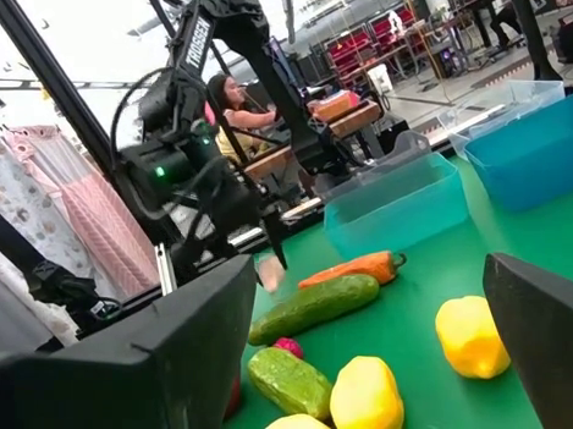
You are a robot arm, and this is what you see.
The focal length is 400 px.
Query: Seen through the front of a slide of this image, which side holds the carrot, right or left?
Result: right
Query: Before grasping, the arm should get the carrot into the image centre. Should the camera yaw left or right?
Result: right
